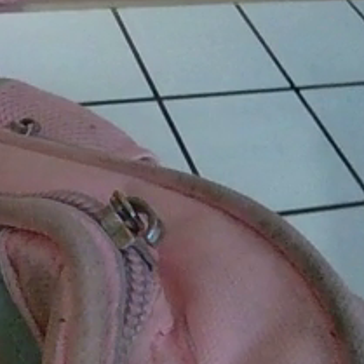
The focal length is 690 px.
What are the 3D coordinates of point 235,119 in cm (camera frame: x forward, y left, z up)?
(45.2, -3.3, 4.0)

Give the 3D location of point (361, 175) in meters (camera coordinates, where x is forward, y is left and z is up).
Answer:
(0.446, -0.106, 0.004)

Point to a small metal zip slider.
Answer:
(133, 218)

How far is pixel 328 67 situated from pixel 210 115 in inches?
4.53

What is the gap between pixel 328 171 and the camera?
44.0 centimetres

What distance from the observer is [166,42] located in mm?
489

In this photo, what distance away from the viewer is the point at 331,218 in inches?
16.31

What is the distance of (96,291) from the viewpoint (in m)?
0.090

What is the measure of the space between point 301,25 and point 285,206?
191mm

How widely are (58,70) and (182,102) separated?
0.082m

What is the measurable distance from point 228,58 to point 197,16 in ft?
0.161

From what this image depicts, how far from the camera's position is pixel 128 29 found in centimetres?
49.0

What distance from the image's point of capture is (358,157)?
0.456 meters

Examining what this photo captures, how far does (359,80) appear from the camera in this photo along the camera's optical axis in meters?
0.513

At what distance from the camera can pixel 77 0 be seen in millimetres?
512
